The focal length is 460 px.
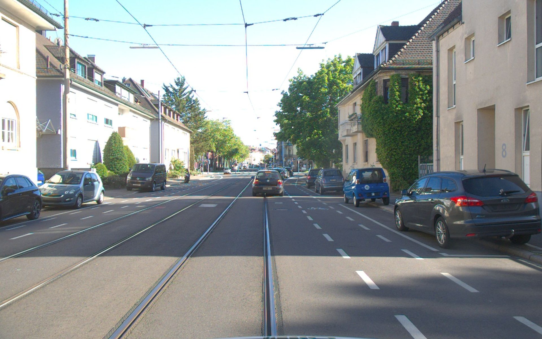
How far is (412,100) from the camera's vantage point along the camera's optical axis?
85.1 feet

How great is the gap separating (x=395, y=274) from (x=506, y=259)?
2.62 metres

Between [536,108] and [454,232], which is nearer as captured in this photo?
[454,232]

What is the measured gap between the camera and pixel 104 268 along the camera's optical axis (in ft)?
23.2

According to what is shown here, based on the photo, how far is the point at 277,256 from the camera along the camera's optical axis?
26.3ft

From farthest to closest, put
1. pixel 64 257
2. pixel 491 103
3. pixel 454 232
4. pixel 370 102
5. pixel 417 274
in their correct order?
pixel 370 102, pixel 491 103, pixel 454 232, pixel 64 257, pixel 417 274

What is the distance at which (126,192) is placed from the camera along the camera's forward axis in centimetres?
3135

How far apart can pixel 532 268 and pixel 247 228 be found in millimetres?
6610

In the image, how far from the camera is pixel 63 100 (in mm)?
29900

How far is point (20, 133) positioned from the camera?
21.1 meters

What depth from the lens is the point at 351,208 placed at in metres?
17.8

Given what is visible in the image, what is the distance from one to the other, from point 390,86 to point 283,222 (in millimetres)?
15769

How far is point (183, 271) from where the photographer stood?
277 inches

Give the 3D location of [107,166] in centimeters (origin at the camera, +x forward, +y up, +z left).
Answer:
(3524, -1, 1295)

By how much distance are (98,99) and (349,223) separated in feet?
95.6

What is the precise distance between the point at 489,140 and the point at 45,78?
2625cm

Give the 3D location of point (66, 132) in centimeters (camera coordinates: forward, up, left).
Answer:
(3029, 217, 1391)

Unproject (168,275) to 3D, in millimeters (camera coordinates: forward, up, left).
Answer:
(6673, -1518, 1571)

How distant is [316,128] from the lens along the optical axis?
1726 inches

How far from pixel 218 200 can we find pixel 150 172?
41.8 feet

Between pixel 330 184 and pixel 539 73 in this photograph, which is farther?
pixel 330 184

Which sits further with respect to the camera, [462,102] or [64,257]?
[462,102]

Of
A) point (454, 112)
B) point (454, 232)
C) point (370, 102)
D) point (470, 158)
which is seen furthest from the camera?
point (370, 102)
